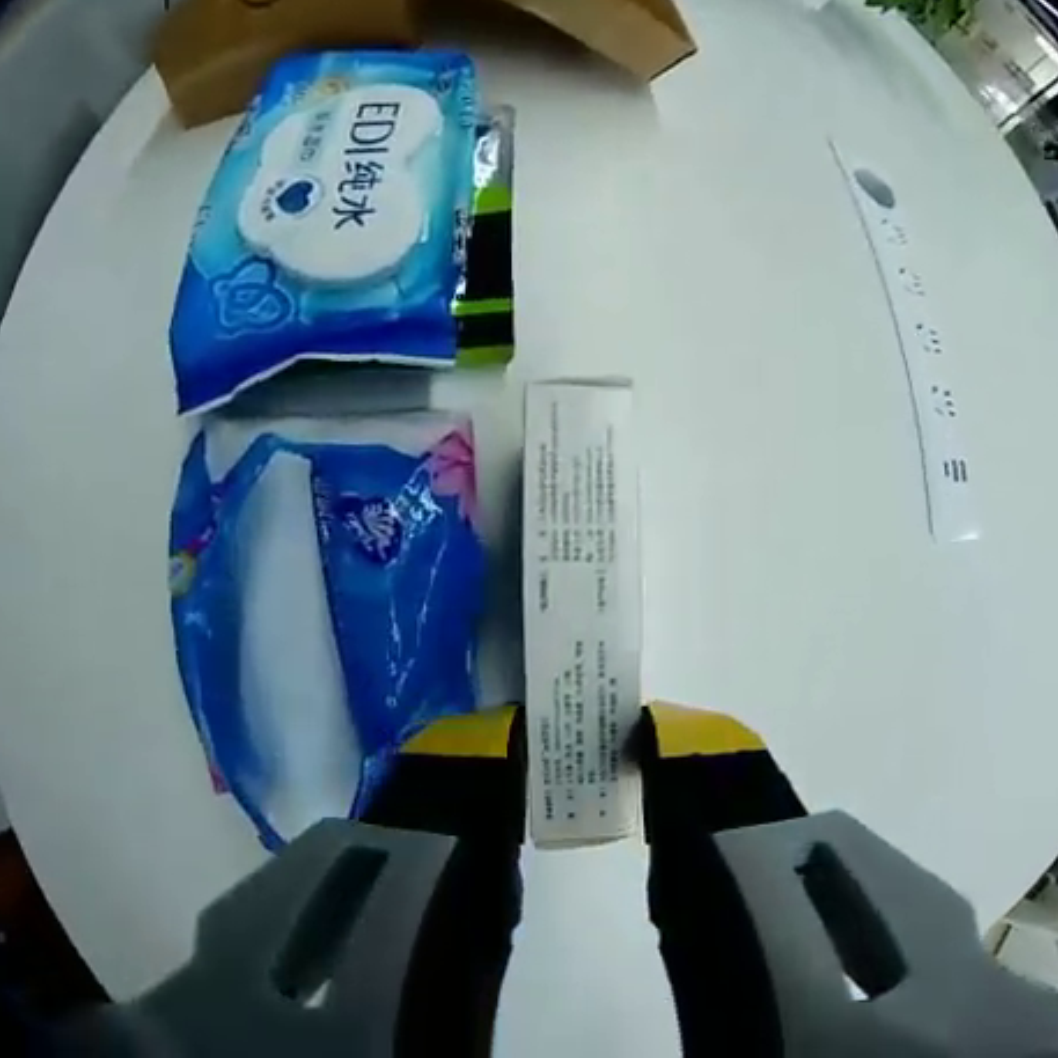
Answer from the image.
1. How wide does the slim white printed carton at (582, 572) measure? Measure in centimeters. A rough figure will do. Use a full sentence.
In reality, the slim white printed carton at (582, 572) is 3 cm wide.
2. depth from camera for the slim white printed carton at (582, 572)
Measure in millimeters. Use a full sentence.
The slim white printed carton at (582, 572) sits 114 mm from the camera.
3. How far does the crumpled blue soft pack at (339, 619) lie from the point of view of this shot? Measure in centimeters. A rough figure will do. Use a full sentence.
Along the camera's viewing axis, the crumpled blue soft pack at (339, 619) is 10 cm out.
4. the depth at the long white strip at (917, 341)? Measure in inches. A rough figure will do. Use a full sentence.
The range from the camera to the long white strip at (917, 341) is 9 in.
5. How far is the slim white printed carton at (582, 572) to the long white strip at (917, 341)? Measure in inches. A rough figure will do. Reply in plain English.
Straight-line distance, the slim white printed carton at (582, 572) to the long white strip at (917, 341): 10 in.
